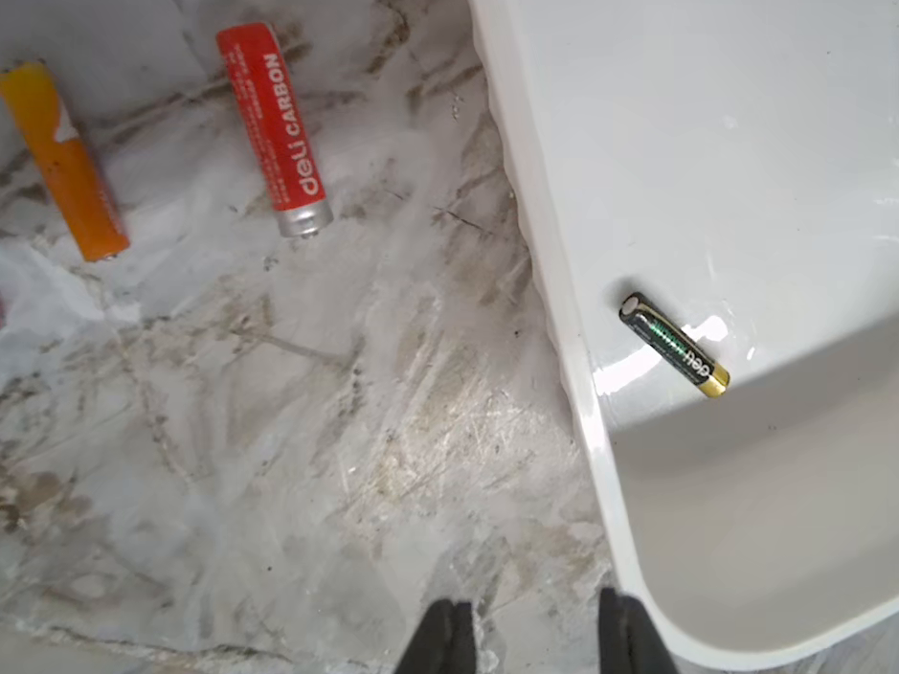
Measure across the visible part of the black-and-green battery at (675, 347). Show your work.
Physical span: about 4.5 cm
Opposite edges: (623, 301), (725, 391)
Span in the image = sqrt((725 - 623)^2 + (391 - 301)^2) = 136 px
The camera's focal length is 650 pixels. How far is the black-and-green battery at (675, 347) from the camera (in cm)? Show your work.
Depth = focal length * physical span / span in the image = 650 * 4.5 / 136 = 21.5 cm
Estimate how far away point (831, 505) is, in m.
0.201
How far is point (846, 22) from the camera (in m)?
0.203
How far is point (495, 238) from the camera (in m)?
0.191
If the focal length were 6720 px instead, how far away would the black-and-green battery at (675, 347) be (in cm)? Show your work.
Depth = focal length * physical span / span in the image = 6720 * 4.5 / 136 = 222.4 cm
